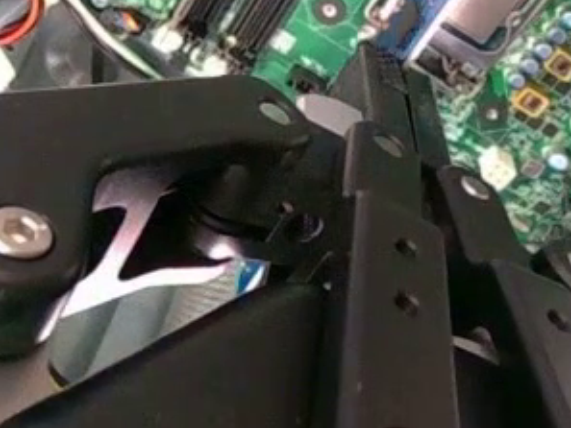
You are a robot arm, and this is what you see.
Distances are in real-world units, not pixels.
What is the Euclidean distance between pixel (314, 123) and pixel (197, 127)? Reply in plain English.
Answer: 32 millimeters or so.
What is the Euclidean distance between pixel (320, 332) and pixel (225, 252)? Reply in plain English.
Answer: 32 millimeters or so.
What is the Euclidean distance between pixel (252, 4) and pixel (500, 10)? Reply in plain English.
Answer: 89 millimeters or so.
